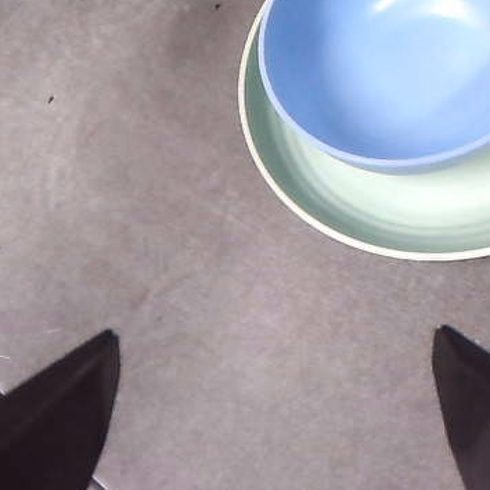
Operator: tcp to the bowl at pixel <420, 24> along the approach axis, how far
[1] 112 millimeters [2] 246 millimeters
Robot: [2]
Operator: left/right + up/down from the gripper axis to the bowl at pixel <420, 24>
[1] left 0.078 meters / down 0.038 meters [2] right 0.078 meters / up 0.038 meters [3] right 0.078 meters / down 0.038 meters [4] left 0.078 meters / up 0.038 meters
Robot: [2]
